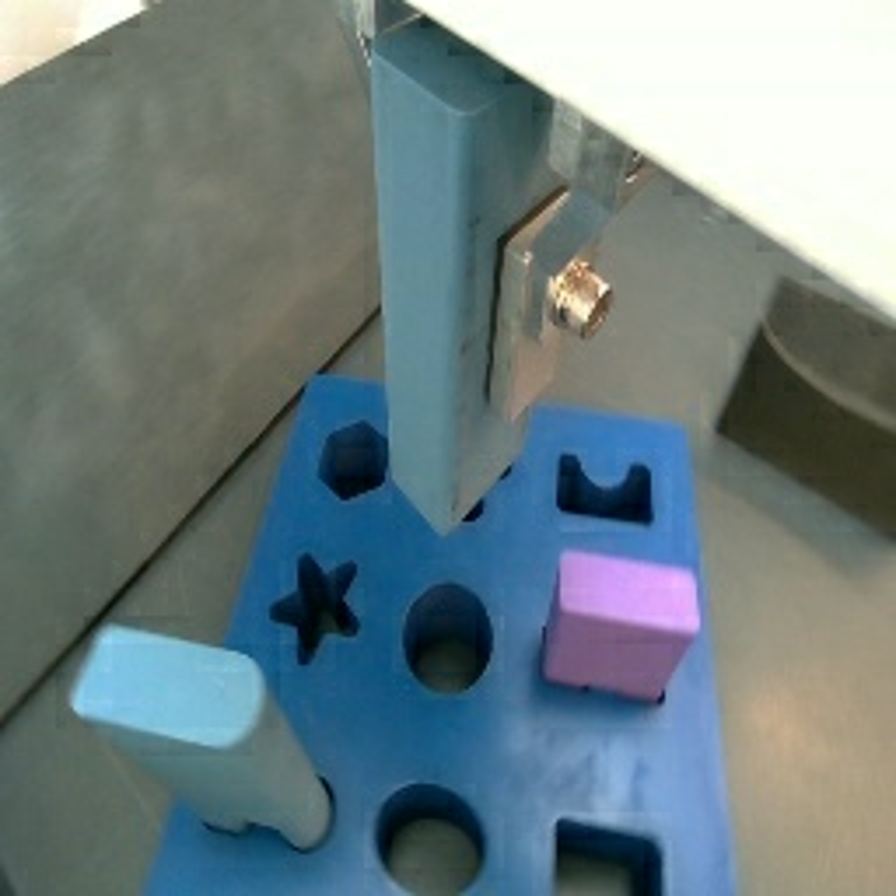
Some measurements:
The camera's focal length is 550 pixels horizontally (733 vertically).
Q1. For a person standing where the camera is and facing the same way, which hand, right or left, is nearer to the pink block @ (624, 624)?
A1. right

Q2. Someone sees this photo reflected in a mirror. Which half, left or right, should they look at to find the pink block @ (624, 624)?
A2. left

